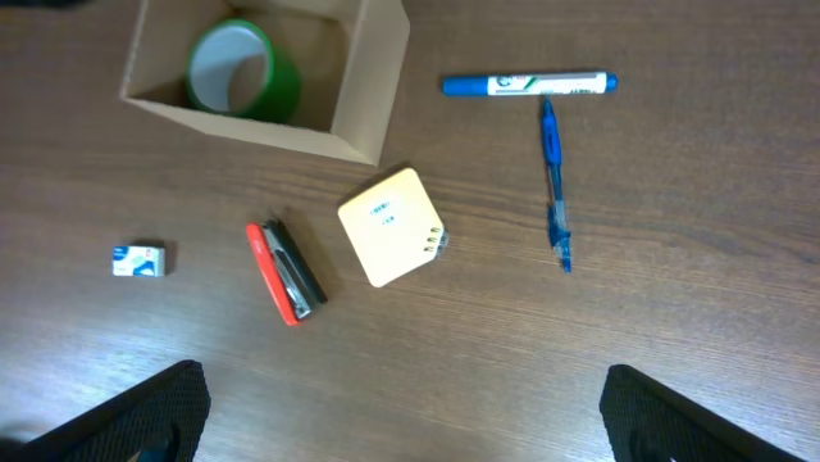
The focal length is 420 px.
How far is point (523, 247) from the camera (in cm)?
35.0
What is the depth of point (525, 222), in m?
0.351
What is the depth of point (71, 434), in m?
0.061
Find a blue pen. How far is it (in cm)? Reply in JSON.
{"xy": [556, 213], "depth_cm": 34.0}
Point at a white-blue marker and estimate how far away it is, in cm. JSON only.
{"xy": [579, 82], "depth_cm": 33.3}
